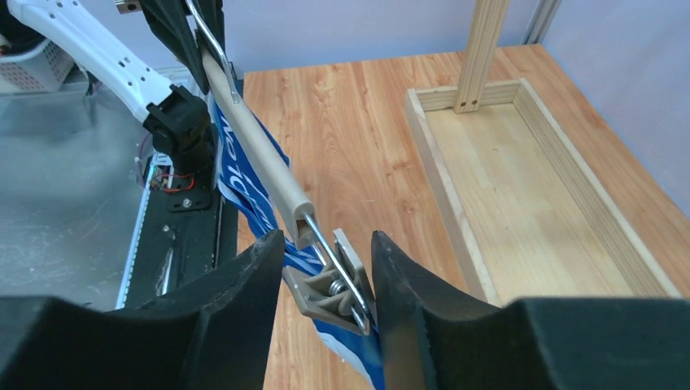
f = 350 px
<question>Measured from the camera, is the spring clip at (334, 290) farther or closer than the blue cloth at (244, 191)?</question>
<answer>closer</answer>
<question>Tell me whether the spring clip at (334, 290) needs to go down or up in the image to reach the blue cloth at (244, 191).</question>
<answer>up</answer>
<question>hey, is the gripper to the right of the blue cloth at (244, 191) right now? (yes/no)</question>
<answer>yes</answer>
